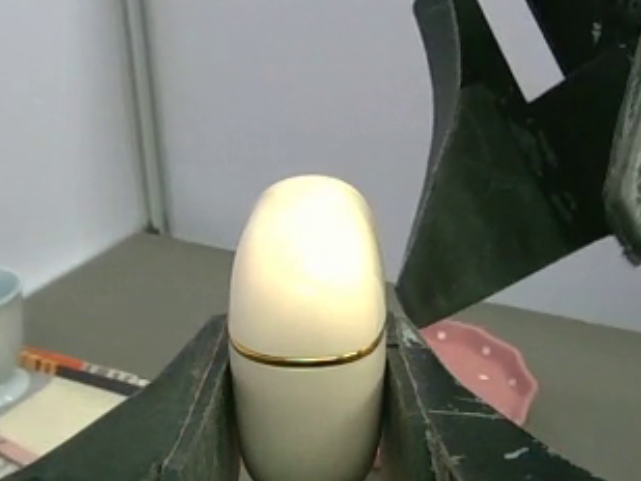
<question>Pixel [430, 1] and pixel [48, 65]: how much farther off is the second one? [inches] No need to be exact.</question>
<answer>23 in</answer>
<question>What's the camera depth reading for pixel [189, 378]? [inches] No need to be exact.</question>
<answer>4 in</answer>
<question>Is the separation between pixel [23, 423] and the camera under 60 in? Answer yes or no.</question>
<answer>Yes</answer>
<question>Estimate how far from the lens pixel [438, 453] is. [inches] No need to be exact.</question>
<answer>3 in</answer>
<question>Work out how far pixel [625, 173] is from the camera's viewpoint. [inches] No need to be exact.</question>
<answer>6 in</answer>
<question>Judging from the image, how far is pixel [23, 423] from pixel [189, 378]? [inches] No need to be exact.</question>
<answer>23 in</answer>
